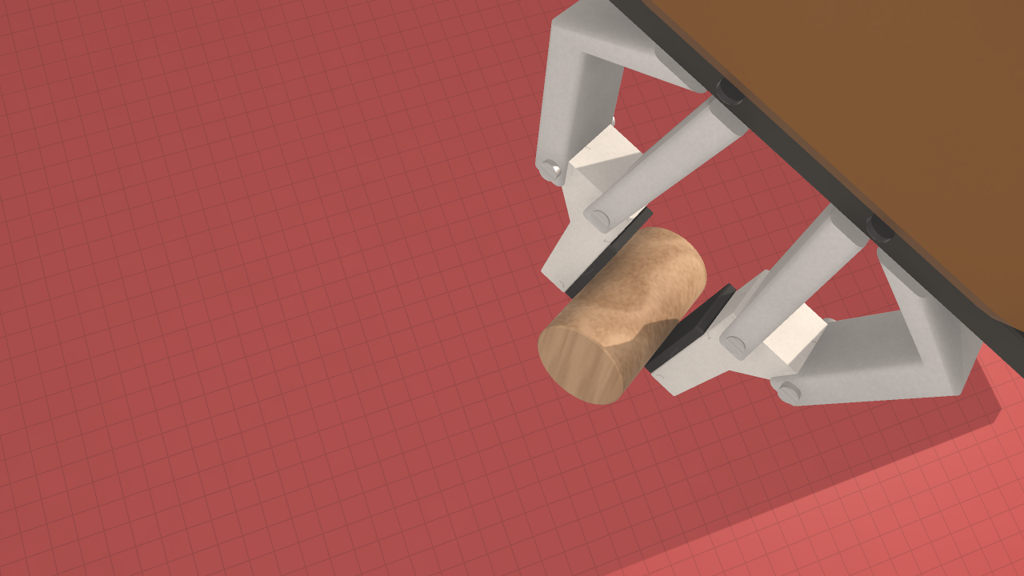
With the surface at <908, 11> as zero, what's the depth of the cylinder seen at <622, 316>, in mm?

79 mm.

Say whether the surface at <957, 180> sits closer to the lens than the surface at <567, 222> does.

Yes.

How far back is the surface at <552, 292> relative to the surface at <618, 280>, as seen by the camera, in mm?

964 mm.

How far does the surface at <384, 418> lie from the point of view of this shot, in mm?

1103 mm.

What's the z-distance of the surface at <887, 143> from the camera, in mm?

131 mm.

